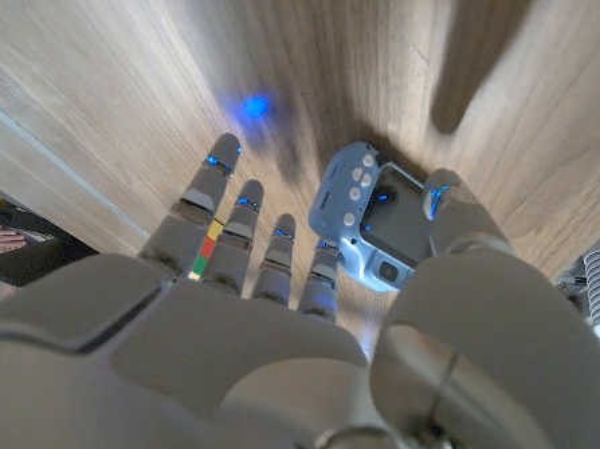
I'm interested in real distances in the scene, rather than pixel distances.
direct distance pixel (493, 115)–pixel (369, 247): 76mm.
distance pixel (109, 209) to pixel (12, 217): 430mm.
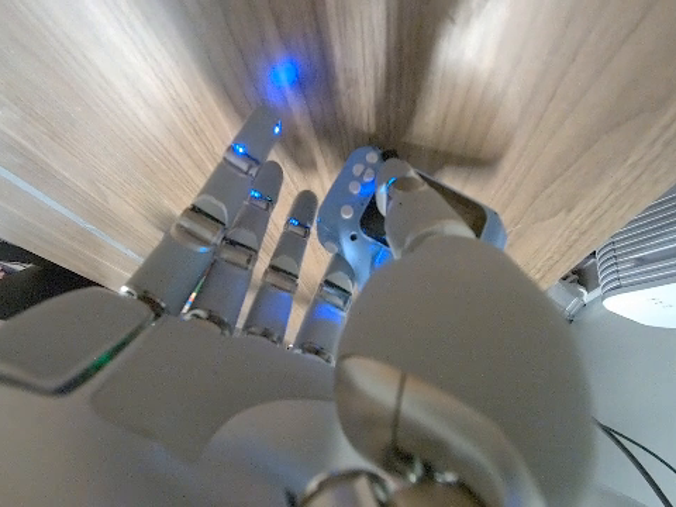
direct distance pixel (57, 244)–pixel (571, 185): 577mm.
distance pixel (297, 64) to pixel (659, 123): 141mm.
